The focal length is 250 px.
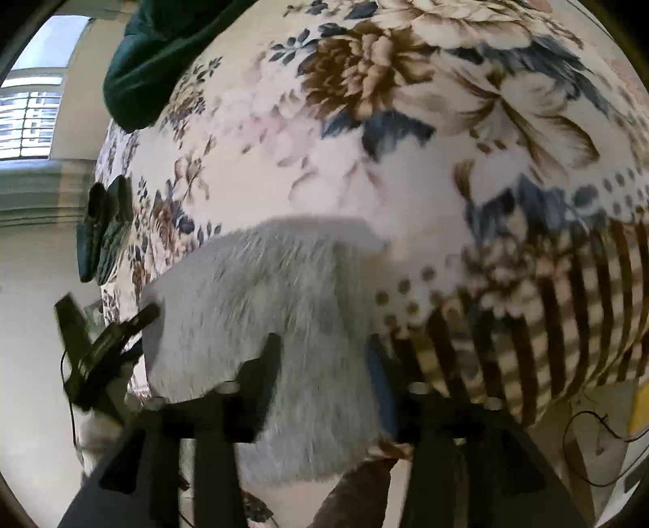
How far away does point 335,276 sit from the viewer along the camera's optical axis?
0.204 m

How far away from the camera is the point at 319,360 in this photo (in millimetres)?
197

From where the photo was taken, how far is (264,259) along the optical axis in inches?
9.42

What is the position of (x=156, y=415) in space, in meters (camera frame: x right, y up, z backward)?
(-0.053, -0.045, -0.057)

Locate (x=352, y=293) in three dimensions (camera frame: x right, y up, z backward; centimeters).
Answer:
(2.5, -1.6, -19.8)

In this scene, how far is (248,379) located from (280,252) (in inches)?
6.34

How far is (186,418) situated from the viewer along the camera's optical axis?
61 millimetres

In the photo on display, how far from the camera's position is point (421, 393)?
0.073 meters

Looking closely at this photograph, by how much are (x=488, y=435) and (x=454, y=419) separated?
13 mm

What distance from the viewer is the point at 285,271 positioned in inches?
8.93

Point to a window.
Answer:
[32,118]

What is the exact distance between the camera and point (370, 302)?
19.4cm

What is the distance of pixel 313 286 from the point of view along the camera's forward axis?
0.210m

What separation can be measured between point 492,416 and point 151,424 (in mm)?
107
